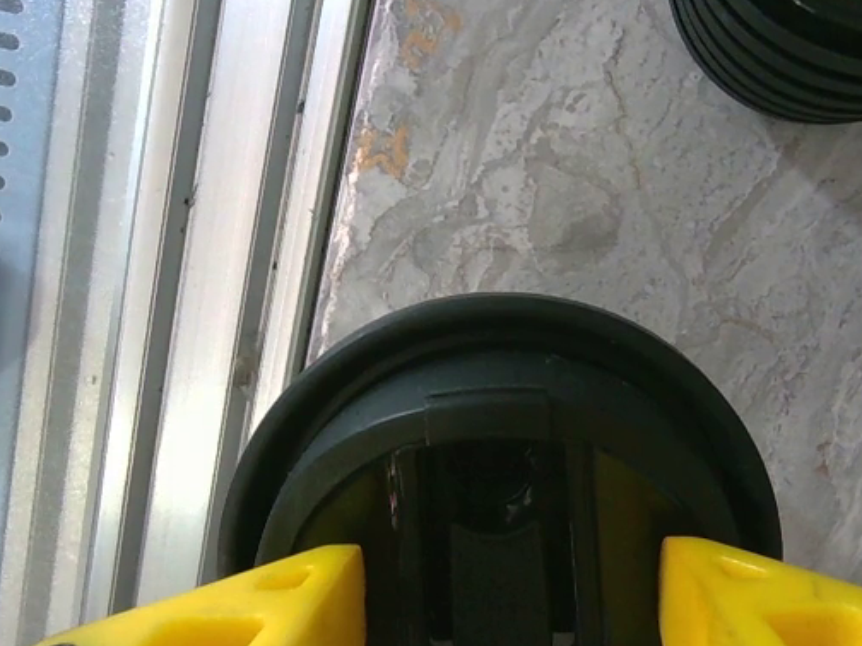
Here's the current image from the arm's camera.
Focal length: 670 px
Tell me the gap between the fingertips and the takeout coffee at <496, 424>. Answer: 23 millimetres from the fingertips.
